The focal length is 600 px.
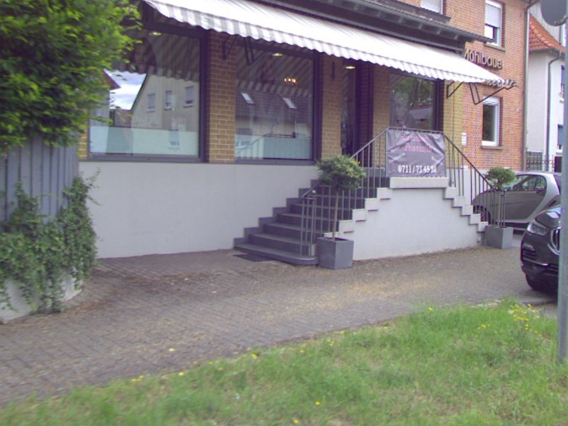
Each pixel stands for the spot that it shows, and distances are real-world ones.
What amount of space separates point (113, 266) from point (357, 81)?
6.77 meters

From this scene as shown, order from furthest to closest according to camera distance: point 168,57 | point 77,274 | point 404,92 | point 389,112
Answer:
point 404,92 > point 389,112 > point 168,57 > point 77,274

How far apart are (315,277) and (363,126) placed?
5368mm

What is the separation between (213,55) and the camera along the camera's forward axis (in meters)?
9.39

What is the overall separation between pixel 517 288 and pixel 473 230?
13.8 ft

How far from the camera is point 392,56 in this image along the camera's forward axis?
9.76 meters

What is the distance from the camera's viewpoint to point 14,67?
4782mm

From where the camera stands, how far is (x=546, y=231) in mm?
7672

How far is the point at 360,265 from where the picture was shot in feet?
29.2

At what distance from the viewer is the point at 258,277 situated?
761cm

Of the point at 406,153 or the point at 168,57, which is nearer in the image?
the point at 168,57

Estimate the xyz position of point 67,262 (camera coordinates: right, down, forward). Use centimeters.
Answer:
(-209, 46, 572)

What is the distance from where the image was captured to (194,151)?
9535 millimetres

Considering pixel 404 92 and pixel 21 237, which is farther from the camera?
pixel 404 92

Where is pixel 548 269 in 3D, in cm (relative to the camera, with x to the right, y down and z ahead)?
(319, 65, 738)

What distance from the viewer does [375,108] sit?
39.7 feet

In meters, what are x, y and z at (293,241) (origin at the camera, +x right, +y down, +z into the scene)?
(0.14, 0.42, 9.23)

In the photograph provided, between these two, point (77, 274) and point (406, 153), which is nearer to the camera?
point (77, 274)

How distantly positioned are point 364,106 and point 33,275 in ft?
27.8

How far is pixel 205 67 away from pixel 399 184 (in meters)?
3.77

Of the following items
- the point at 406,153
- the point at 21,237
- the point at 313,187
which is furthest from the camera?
the point at 406,153

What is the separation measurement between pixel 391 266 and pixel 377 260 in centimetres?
56

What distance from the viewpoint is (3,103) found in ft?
15.7
